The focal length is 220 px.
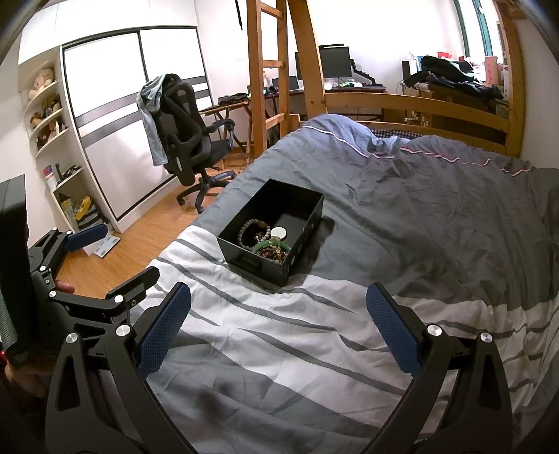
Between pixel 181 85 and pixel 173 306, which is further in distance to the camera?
pixel 181 85

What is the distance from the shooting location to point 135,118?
1.550 meters

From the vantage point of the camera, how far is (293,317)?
0.269 metres

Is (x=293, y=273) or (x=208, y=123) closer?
(x=293, y=273)

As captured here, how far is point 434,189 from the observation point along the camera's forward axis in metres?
0.425

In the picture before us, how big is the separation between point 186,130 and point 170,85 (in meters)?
0.365

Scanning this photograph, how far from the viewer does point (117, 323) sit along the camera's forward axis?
10.2cm

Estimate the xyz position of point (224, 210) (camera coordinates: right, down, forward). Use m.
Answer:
(-0.118, -0.033, 0.447)

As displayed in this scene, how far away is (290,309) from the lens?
0.910ft

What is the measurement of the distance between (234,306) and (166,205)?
6.198 ft

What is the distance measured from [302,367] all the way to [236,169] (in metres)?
2.182

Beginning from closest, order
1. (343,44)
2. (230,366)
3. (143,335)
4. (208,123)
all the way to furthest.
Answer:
(143,335) < (230,366) < (343,44) < (208,123)

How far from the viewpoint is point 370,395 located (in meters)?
0.163

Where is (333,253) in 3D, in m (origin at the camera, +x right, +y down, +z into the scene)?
(0.089, 0.046, 0.354)

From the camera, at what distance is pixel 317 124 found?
68.3cm

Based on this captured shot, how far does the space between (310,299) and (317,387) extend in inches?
4.85

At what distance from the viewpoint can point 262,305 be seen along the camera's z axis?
29.6 centimetres

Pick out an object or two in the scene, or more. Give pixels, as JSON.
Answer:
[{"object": "bead bracelet", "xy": [250, 229]}]
